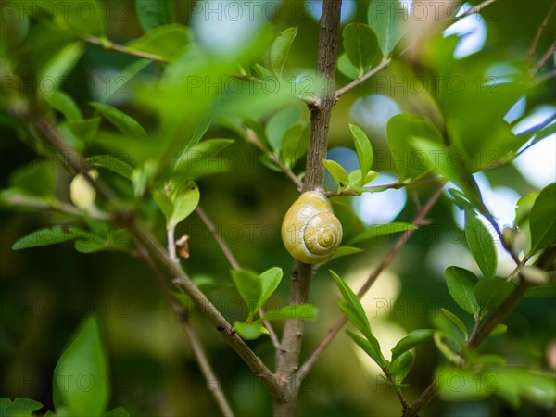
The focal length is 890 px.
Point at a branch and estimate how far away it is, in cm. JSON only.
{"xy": [167, 262], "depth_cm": 22.9}
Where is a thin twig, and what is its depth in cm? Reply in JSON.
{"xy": [370, 283], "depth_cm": 31.0}
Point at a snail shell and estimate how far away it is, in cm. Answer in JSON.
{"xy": [311, 229], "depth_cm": 26.4}
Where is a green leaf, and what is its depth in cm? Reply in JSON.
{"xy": [48, 236], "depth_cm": 27.4}
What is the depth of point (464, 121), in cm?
20.3
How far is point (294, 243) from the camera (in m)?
0.276
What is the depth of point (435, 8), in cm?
26.6
